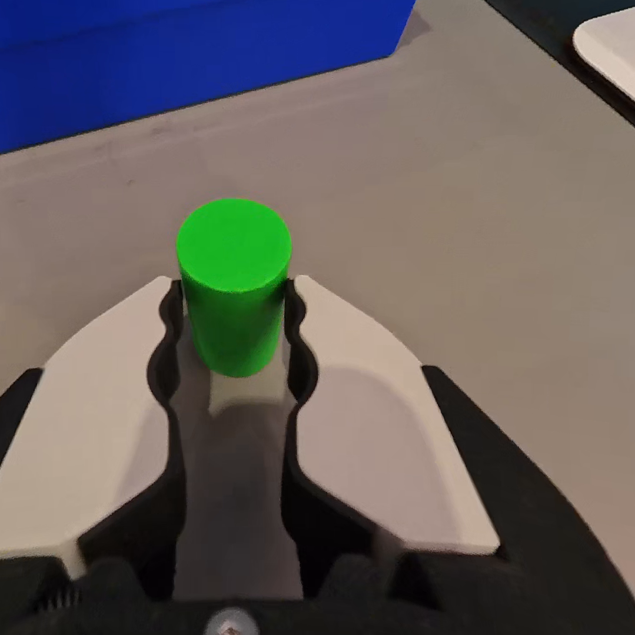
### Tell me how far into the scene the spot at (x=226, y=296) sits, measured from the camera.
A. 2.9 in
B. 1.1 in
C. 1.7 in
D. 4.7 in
D

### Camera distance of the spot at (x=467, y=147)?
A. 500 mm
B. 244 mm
B

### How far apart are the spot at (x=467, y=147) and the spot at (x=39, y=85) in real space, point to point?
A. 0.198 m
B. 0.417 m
A

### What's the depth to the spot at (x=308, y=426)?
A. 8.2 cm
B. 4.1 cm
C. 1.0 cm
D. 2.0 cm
A

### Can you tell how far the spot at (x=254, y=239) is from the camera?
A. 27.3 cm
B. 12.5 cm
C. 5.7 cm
B

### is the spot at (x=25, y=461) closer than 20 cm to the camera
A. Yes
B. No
A

